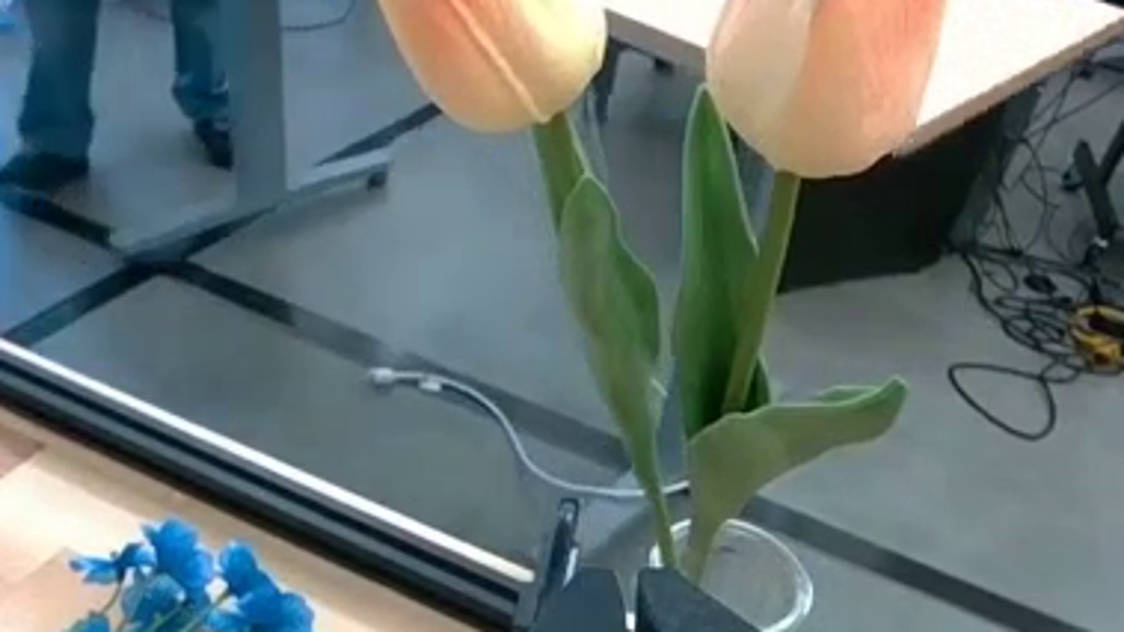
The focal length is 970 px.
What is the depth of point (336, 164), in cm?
247.4
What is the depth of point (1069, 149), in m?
3.032
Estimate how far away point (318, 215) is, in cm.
231.2
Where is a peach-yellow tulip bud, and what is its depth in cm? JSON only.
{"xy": [820, 57], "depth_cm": 12.2}
